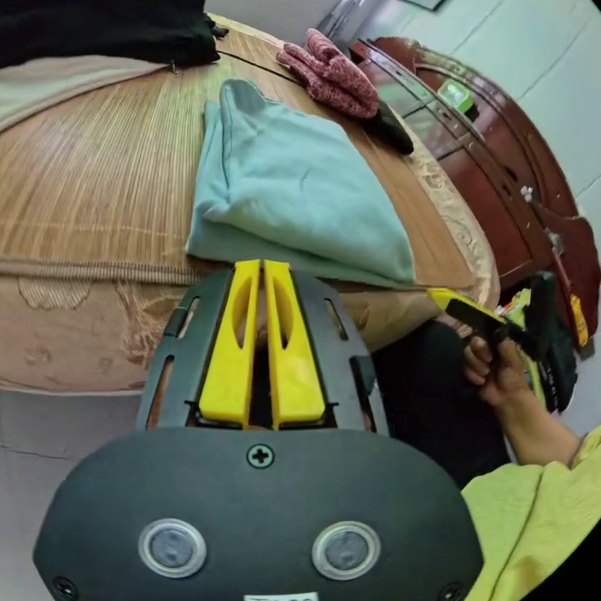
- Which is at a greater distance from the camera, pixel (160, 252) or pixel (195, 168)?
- pixel (195, 168)
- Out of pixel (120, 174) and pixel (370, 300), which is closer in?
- pixel (120, 174)
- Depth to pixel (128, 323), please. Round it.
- roughly 0.17 meters
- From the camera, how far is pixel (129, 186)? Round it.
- roughly 0.18 meters
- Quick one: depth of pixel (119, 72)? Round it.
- roughly 0.20 meters
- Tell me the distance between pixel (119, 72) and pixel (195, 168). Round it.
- roughly 0.27 meters
